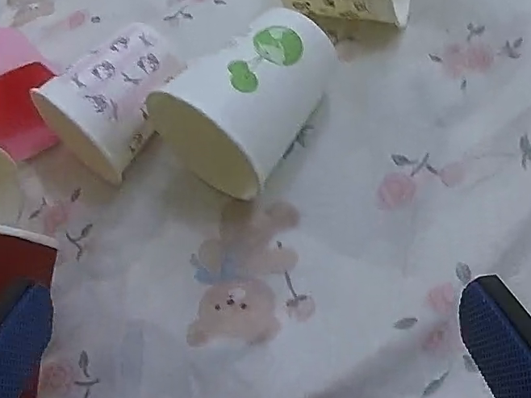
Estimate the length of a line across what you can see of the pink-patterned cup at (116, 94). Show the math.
Actual span ≈ 5.4 cm
Opposite edges: (81, 57), (150, 130)
Span in the image = √((150 - 81)² + (130 - 57)²) = 100 px
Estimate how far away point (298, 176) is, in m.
0.254
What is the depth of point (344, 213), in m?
0.239
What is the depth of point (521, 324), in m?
0.085
